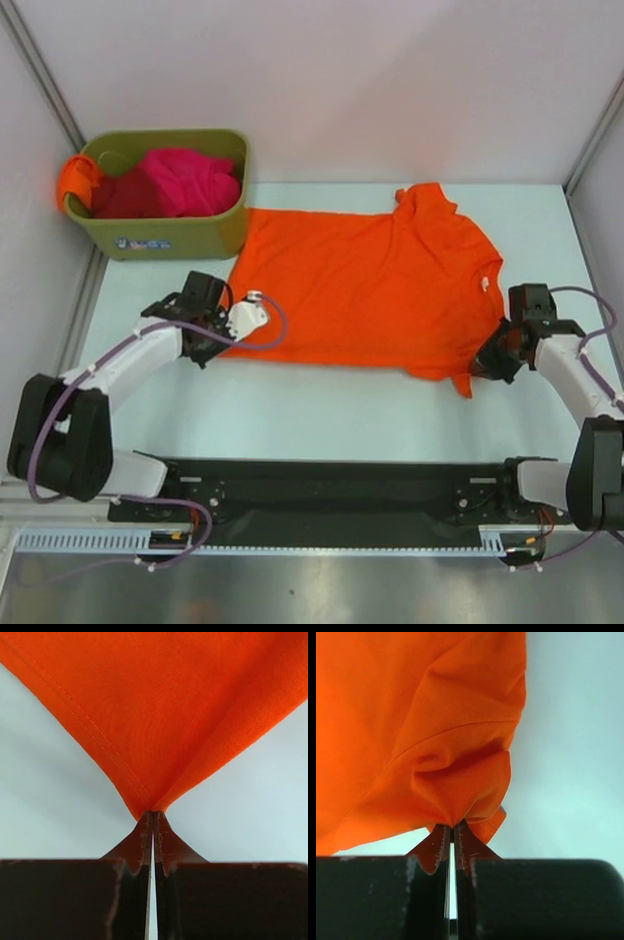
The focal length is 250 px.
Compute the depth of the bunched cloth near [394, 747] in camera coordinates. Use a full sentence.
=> The distance from the camera to the bunched cloth near [394, 747] is 160 mm.
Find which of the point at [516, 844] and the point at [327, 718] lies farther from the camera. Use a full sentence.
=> When the point at [516, 844] and the point at [327, 718] are compared by camera distance, the farther is the point at [516, 844].
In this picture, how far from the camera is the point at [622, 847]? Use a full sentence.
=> The point at [622, 847] appears at a camera distance of 195 mm.
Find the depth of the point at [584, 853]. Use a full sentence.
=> Along the camera's viewing axis, the point at [584, 853] is 209 mm out.
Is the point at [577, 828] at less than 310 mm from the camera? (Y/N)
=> Y
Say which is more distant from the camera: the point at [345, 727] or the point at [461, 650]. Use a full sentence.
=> In this photo, of the point at [345, 727] and the point at [461, 650], the more distant one is the point at [345, 727].
